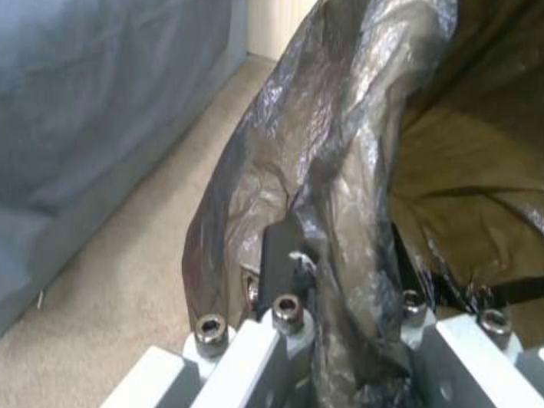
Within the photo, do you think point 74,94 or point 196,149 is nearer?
point 74,94

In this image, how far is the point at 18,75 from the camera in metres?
0.39

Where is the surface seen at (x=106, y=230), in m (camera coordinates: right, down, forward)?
(-0.275, 0.034, 0.627)

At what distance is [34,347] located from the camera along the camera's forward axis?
49.6 cm

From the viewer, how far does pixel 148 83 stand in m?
0.57

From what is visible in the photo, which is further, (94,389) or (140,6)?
(140,6)

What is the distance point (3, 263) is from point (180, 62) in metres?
0.36

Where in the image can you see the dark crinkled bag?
(338, 135)

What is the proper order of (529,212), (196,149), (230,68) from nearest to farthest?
1. (529,212)
2. (196,149)
3. (230,68)

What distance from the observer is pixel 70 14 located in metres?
0.45

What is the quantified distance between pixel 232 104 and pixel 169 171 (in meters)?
0.22

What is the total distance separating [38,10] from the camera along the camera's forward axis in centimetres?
42.3

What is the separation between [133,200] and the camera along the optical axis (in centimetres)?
67.3

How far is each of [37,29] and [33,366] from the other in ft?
1.02

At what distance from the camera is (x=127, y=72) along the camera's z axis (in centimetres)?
52.8

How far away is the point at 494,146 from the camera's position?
0.21m

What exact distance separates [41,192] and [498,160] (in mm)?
460

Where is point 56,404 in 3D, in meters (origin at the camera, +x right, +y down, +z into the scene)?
(-0.263, 0.184, 0.451)
